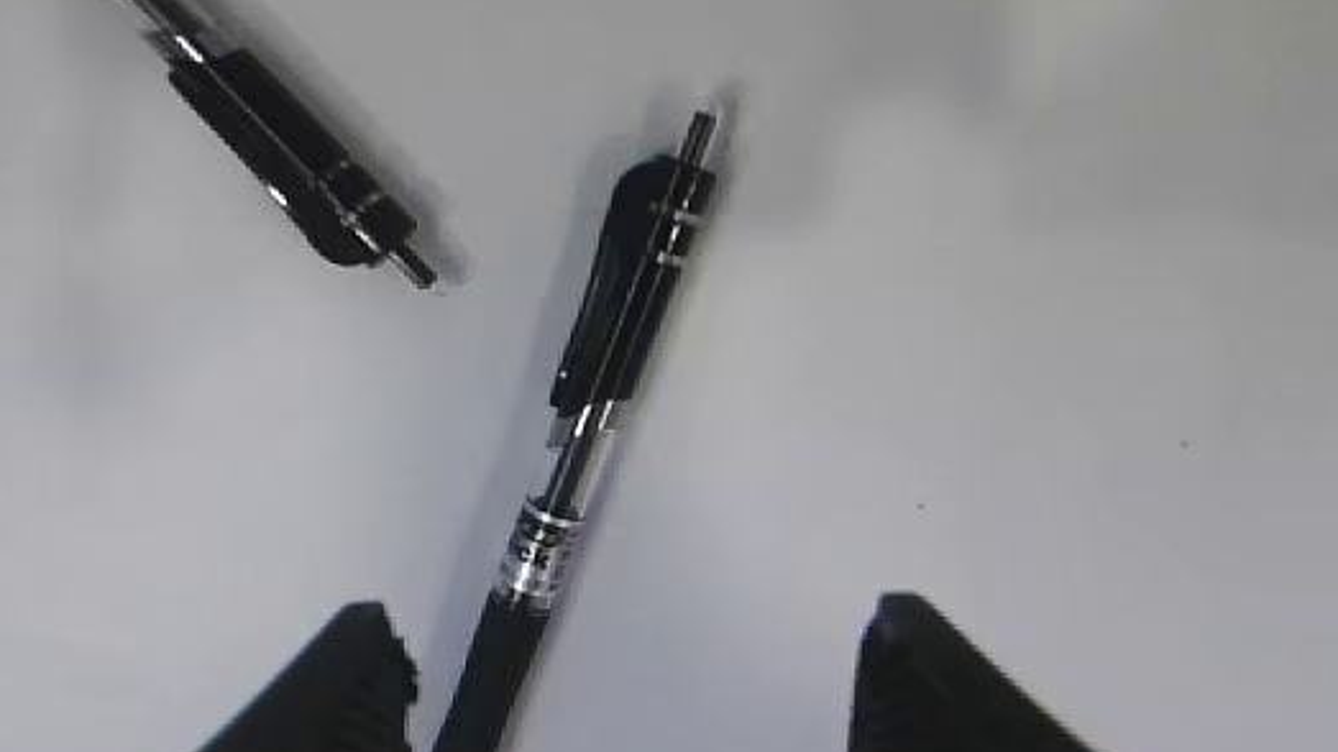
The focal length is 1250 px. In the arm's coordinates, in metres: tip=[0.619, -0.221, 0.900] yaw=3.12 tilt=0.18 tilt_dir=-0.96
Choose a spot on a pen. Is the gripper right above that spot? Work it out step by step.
Pen: at (658, 203)
Where the gripper would land: (672, 345)
Gap right in the image ≈ -0.003 m
Gap up in the image ≈ 0.027 m
Image right, in the arm's axes = (cos(yaw), sin(yaw)) = (cos(3.12), sin(3.12)) = (-1.000, 0.022)
Image up, in the arm's axes = (-sin(yaw), cos(yaw)) = (-0.022, -1.000)
Move = gap right × image right + gap up × image up = -0.003 × (-1.000, 0.022) + 0.027 × (-0.022, -1.000) = (0.002, -0.027) m
Goal = tip + move = (0.619, -0.221) + (0.002, -0.027) = (0.621, -0.248) m
Length of the move = √(0.002² + (-0.027)²) = 0.027 m
Lined up (within 0.02 m)? 0.027 ≥ 0.02, so no
